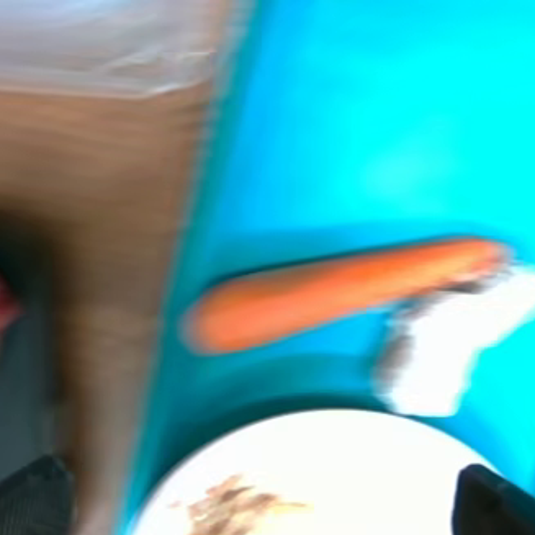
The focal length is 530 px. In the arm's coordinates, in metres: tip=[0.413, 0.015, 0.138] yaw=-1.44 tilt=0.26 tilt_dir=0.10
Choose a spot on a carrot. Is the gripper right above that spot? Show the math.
Carrot: at (270, 303)
Spot straight below the gripper: (259, 327)
Gap right in the picture: about 0.004 m
Gap up in the picture: about 0.010 m
Picture right, in the arm's axes = (cos(yaw), sin(yaw)) = (cos(-1.44), sin(-1.44)) = (0.130, -0.991)
Picture up, in the arm's axes = (-sin(yaw), cos(yaw)) = (0.991, 0.130)
Move = gap right * picture right + gap up * picture up = 0.004 * (0.130, -0.991) + 0.010 * (0.991, 0.130) = (0.010, -0.003) m
Target = tip + move = (0.413, 0.015) + (0.010, -0.003) = (0.423, 0.012) m
Length of the move = sqrt(0.010^2 + (-0.003)^2) = 0.010 m
Lined up (within 0.02 m)? 0.010 < 0.02, so yes
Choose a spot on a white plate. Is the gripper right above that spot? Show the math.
White plate: at (362, 463)
Spot straight below the gripper: (259, 327)
Gap right in the picture: about 0.047 m
Gap up in the picture: about -0.067 m
Picture right, in the arm's axes = (cos(yaw), sin(yaw)) = (cos(-1.44), sin(-1.44)) = (0.130, -0.991)
Picture up, in the arm's axes = (-sin(yaw), cos(yaw)) = (0.991, 0.130)
Move = gap right * picture right + gap up * picture up = 0.047 * (0.130, -0.991) + (-0.067) * (0.991, 0.130) = (-0.060, -0.055) m
Target = tip + move = (0.413, 0.015) + (-0.060, -0.055) = (0.353, -0.040) m
Length of the move = sqrt((-0.060)^2 + (-0.055)^2) = 0.081 m
Lined up (within 0.02 m)? 0.081 >= 0.02, so no
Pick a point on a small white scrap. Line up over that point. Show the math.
Small white scrap: at (452, 324)
Spot straight below the gripper: (259, 327)
Gap right in the picture: about 0.079 m
Gap up in the picture: about -0.001 m
Picture right, in the arm's axes = (cos(yaw), sin(yaw)) = (cos(-1.44), sin(-1.44)) = (0.130, -0.991)
Picture up, in the arm's axes = (-sin(yaw), cos(yaw)) = (0.991, 0.130)
Move = gap right * picture right + gap up * picture up = 0.079 * (0.130, -0.991) + (-0.001) * (0.991, 0.130) = (0.009, -0.078) m
Target = tip + move = (0.413, 0.015) + (0.009, -0.078) = (0.422, -0.063) m
Length of the move = sqrt(0.009^2 + (-0.078)^2) = 0.079 m
Lined up before moving (within 0.02 m)? 0.079 >= 0.02, so no
